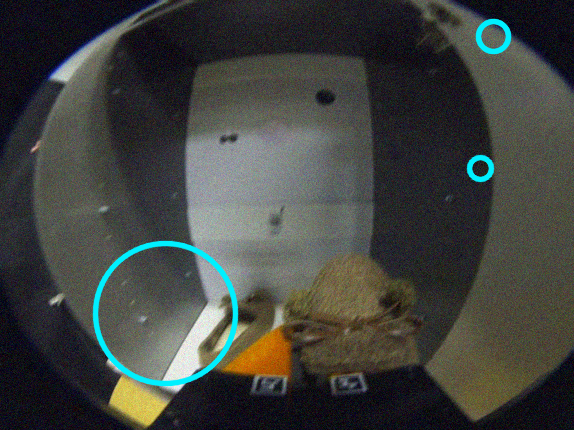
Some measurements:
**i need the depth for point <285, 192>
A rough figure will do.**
38 cm

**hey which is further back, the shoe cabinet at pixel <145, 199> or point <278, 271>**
point <278, 271>

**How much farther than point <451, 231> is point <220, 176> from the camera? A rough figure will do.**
22 cm

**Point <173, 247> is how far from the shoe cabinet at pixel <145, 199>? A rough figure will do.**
11 cm

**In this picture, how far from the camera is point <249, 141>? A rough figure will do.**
36 cm

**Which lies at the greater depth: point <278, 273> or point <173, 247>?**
point <278, 273>

